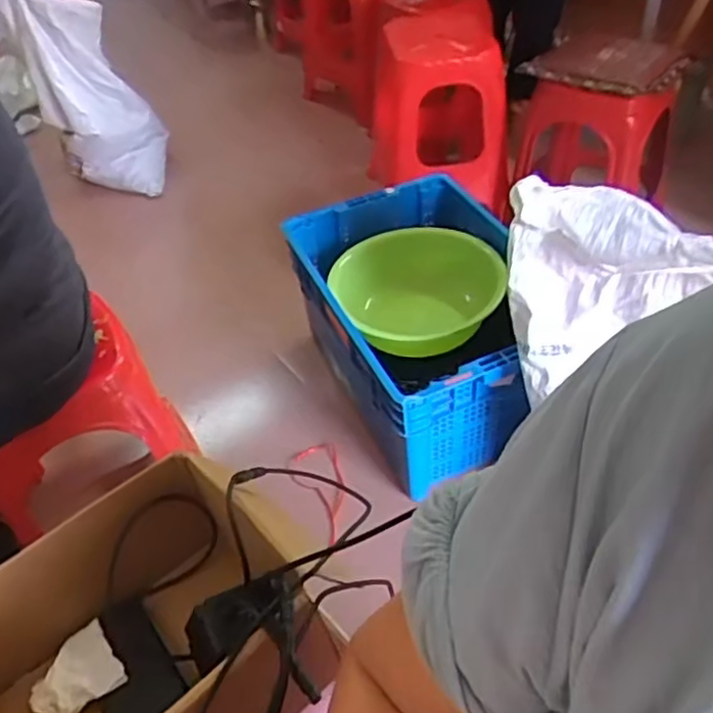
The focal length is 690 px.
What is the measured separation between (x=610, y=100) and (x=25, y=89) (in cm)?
205.2

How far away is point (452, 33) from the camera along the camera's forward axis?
5.774ft

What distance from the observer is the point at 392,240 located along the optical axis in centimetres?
143.9

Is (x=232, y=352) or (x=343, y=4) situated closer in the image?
(x=232, y=352)

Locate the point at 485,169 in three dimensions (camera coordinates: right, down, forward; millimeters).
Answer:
(339, -492, 1807)

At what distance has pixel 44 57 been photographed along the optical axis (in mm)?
1903

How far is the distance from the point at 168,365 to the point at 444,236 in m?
1.08

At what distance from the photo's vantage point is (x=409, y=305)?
1391 millimetres

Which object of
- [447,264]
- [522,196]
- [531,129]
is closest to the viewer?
[522,196]

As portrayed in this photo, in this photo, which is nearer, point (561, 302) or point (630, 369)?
point (630, 369)

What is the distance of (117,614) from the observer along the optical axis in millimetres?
705

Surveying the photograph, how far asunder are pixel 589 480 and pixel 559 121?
4.977 feet

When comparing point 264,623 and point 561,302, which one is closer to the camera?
point 264,623

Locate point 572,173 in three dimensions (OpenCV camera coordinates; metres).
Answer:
(0.628, -0.533, 2.000)

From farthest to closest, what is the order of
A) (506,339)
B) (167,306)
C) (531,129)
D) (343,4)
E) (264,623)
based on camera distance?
(343,4) > (167,306) > (531,129) > (506,339) > (264,623)

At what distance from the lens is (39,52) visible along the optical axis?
1883 millimetres

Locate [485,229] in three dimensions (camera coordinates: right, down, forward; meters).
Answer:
(0.298, -0.294, 1.589)

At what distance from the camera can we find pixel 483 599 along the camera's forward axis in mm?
264

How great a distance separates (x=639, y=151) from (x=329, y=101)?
138.6 cm

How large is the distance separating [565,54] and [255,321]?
1.18 meters

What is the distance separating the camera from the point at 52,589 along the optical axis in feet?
2.14

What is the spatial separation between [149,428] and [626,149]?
1.21 m

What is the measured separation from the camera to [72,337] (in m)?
0.90
